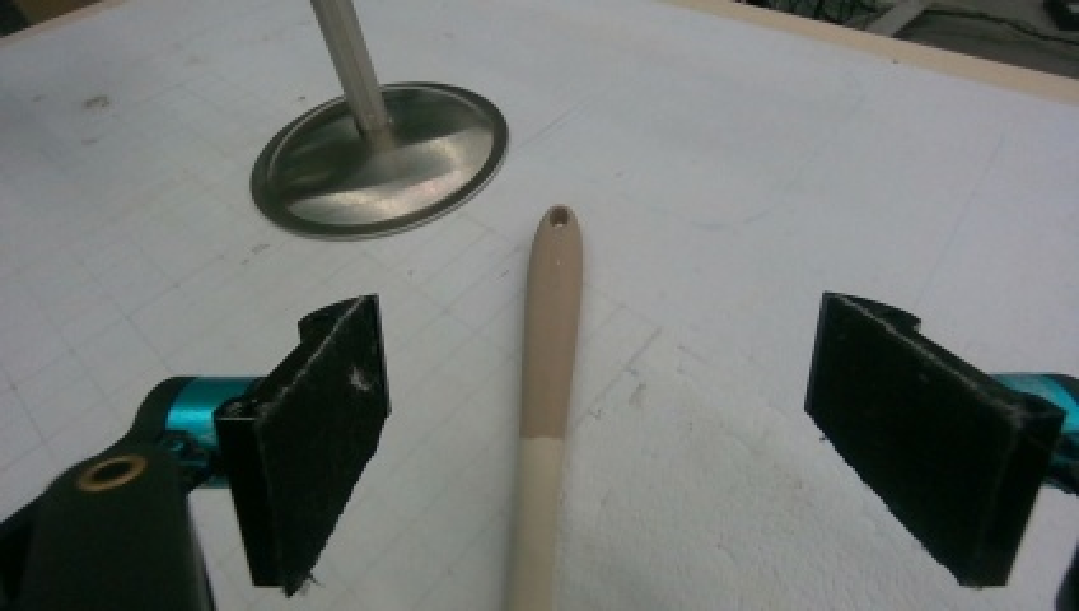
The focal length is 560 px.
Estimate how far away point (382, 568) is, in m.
0.175
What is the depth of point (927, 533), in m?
0.072
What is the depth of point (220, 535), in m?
0.186
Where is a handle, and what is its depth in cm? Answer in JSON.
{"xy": [548, 370], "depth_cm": 20.6}
